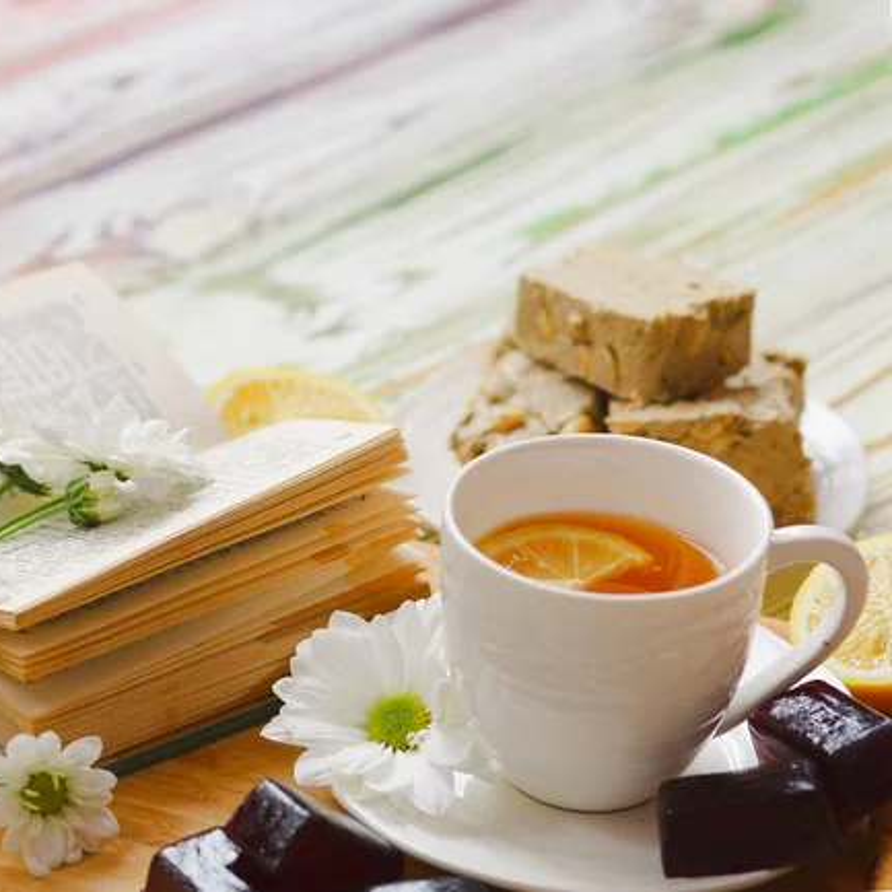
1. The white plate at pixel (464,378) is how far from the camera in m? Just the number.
0.898
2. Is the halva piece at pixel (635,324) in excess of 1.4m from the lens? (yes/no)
no
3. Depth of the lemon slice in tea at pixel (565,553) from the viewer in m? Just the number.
0.634
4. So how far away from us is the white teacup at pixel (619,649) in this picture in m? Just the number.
0.587
